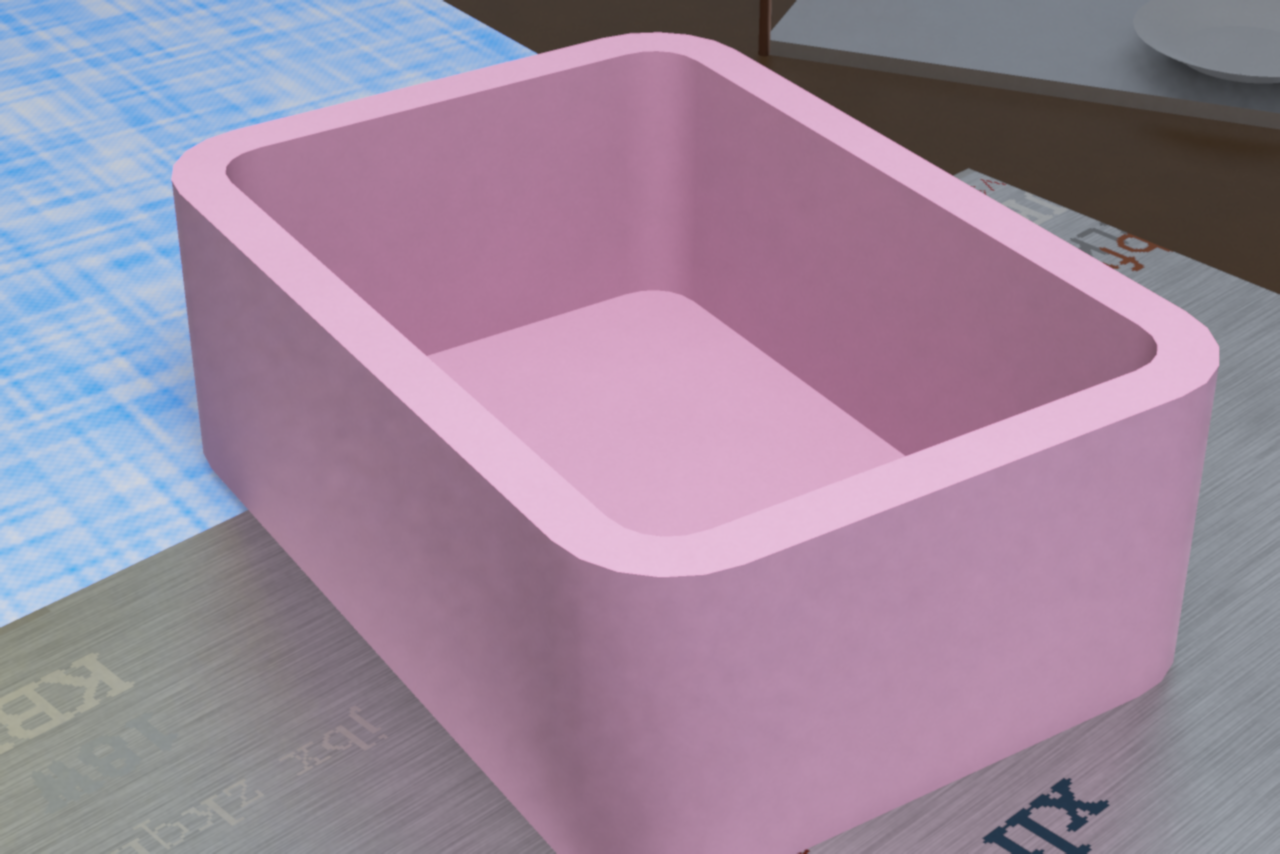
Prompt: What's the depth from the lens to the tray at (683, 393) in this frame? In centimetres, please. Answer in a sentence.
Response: The camera sees the tray at (683, 393) at a depth of 38.4 centimetres.

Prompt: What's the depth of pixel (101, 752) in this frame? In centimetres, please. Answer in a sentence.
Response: The camera sees pixel (101, 752) at a depth of 31.1 centimetres.

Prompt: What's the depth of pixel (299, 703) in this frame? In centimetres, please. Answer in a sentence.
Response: The camera sees pixel (299, 703) at a depth of 32.0 centimetres.

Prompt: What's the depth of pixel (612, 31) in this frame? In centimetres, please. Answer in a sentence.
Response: The camera sees pixel (612, 31) at a depth of 219.3 centimetres.

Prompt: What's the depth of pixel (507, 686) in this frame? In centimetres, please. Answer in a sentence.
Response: The camera sees pixel (507, 686) at a depth of 29.3 centimetres.

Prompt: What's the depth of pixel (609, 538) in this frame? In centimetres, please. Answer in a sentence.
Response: The camera sees pixel (609, 538) at a depth of 26.9 centimetres.

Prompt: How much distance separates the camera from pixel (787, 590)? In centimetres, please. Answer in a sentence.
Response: The depth at pixel (787, 590) is 27.1 centimetres.

